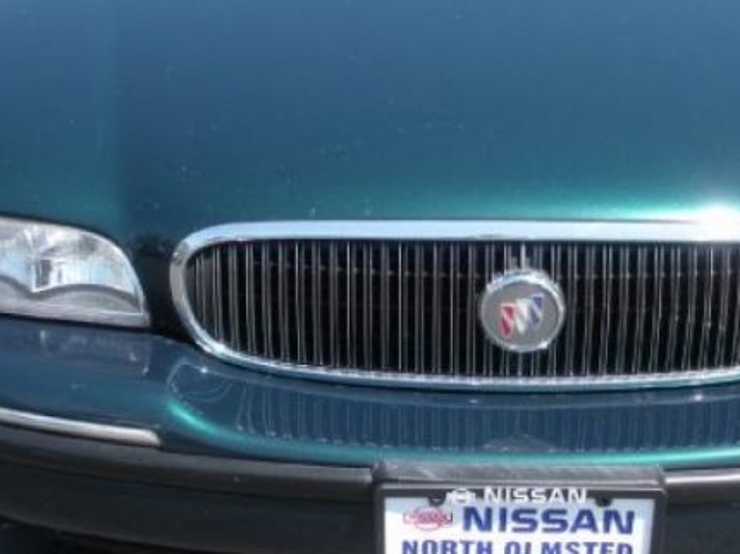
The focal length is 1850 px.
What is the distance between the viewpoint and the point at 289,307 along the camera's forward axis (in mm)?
2556

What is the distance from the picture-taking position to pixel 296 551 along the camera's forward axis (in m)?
2.54

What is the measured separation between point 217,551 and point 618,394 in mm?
590

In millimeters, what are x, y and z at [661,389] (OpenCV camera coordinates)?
(401, 155, 2543)

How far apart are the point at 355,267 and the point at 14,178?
0.52m

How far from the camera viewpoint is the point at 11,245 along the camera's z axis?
2641 mm

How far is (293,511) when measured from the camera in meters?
2.50

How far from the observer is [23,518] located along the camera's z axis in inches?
105

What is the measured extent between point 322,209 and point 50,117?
1.56 ft

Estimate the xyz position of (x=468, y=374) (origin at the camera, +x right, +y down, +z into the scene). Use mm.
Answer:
(136, 133, 2553)

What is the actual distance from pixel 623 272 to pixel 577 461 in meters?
0.27

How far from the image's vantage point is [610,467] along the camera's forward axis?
7.98 ft

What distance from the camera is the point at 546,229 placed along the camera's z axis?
97.6 inches

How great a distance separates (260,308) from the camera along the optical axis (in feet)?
8.41

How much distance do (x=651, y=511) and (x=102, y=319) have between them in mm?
807

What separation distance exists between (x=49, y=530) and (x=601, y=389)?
81 centimetres

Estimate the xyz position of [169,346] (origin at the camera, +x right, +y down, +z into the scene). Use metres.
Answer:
(-0.28, 0.10, 2.60)

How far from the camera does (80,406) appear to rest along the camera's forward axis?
99.7 inches
